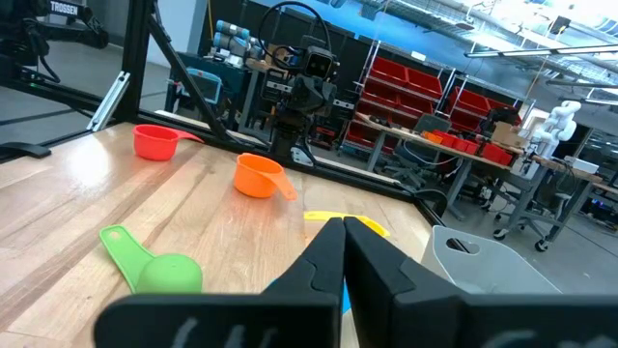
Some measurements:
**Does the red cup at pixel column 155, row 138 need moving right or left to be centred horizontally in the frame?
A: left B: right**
B: right

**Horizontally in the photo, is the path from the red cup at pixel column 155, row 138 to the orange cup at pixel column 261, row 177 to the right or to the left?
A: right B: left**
A: right

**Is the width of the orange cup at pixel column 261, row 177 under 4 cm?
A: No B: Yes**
A: No

